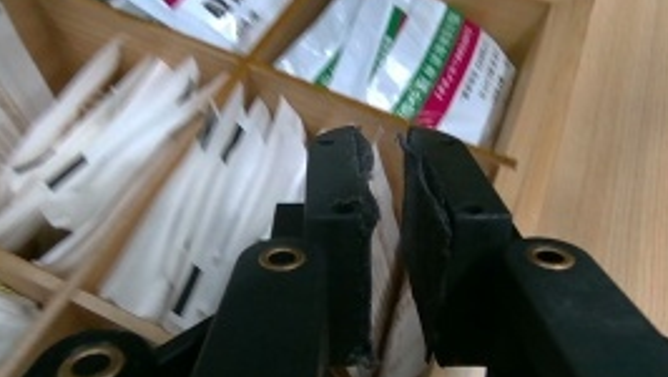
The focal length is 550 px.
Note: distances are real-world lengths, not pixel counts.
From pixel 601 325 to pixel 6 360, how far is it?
104 mm

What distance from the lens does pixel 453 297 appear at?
0.08 meters

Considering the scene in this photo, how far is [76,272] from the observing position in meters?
0.10

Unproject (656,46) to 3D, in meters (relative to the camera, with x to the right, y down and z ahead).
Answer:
(0.167, -0.074, 0.277)

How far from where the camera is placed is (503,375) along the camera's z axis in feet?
0.25

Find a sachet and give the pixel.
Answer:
(382,252)

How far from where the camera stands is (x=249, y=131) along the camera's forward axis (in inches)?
5.02

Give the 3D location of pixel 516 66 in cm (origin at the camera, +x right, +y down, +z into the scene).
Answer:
(6.1, -4.1, 18.1)

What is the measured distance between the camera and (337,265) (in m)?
0.08

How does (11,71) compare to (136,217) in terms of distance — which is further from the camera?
(11,71)

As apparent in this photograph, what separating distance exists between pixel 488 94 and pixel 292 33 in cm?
6.1

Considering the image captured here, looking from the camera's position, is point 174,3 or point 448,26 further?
point 448,26

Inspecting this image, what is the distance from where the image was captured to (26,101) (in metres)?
0.16

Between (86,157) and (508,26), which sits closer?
(86,157)

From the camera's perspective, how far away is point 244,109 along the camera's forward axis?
0.449ft

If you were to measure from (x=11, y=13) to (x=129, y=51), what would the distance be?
0.03 meters

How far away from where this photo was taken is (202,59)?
14.0cm

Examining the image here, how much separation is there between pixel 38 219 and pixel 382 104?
3.50 inches
